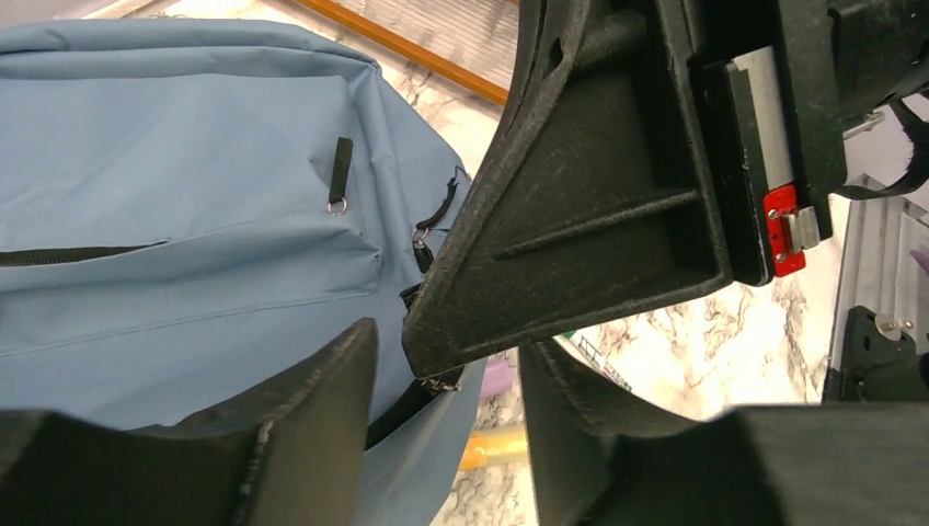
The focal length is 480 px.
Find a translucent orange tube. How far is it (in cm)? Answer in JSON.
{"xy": [497, 446], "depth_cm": 32.1}
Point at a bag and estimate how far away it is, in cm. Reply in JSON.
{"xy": [233, 186], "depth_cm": 29.7}
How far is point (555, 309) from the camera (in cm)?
12.4
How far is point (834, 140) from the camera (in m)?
0.099
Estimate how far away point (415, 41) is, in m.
0.500
